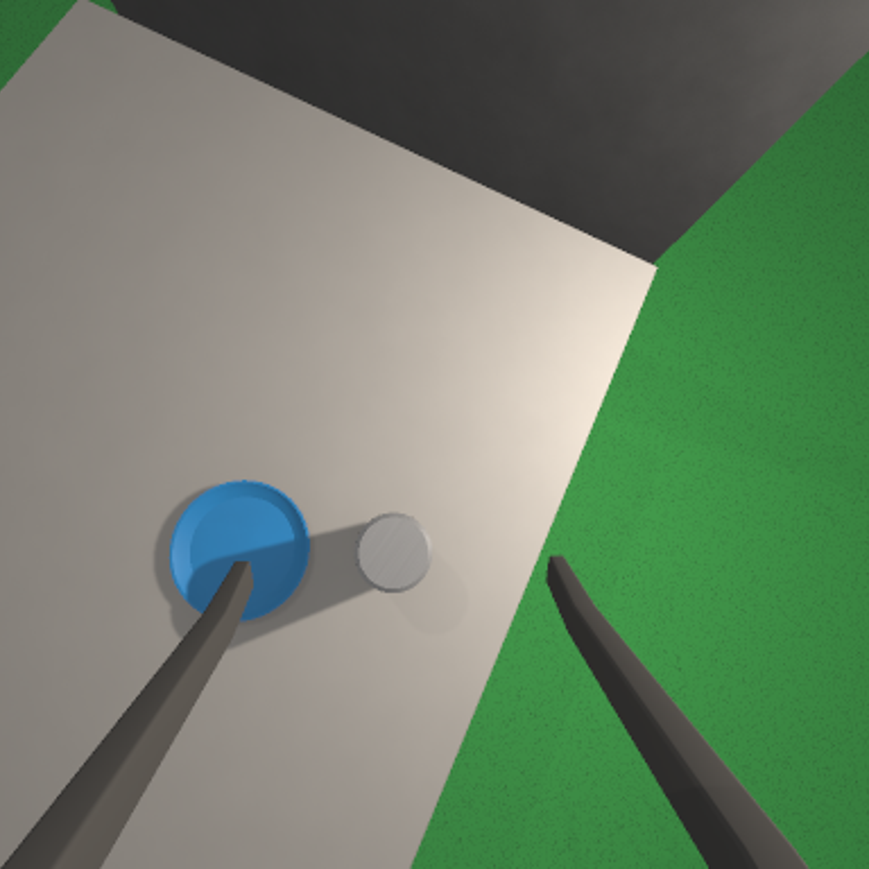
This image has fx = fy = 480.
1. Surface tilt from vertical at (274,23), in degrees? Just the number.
0
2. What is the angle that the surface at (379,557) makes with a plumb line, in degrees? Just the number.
90
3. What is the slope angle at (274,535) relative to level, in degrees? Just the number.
0
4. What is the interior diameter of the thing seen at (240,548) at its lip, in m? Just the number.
0.14
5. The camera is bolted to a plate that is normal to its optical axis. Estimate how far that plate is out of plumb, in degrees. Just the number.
77
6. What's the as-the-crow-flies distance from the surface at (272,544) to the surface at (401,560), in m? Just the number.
0.18
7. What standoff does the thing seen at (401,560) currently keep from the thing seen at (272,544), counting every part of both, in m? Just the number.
0.05
